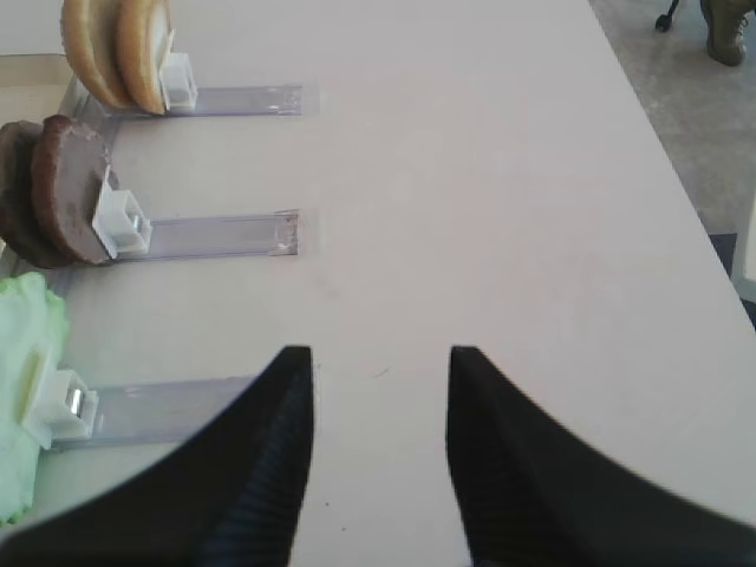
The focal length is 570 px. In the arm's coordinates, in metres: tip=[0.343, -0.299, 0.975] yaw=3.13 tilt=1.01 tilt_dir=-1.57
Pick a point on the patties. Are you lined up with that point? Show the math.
Patties: at (65, 195)
Going straight down, the gripper lands at: (379, 559)
Error right in the picture ≈ -0.177 m
Error up in the picture ≈ 0.172 m
Picture right, in the arm's axes = (cos(yaw), sin(yaw)) = (cos(3.13), sin(3.13)) = (-1.000, 0.012)
Picture up, in the arm's axes = (-sin(yaw), cos(yaw)) = (-0.012, -1.000)
Move = error right * picture right + error up * picture up = -0.177 * (-1.000, 0.012) + 0.172 * (-0.012, -1.000) = (0.175, -0.174) m
New position = tip + move = (0.343, -0.299) + (0.175, -0.174) = (0.518, -0.473) m
Length of the move = sqrt(0.175^2 + (-0.174)^2) = 0.247 m
Lined up (within 0.02 m)? 0.247 >= 0.02, so no
